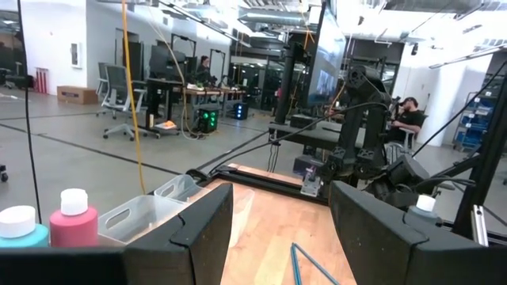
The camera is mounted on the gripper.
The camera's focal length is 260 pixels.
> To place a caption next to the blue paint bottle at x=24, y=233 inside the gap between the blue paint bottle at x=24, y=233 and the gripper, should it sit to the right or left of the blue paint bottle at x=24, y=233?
Right
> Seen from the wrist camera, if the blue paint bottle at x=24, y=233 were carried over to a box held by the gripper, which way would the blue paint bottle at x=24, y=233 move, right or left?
Right
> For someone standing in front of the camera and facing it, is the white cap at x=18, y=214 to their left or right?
Right
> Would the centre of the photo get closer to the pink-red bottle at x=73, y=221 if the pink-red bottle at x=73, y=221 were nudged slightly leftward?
No
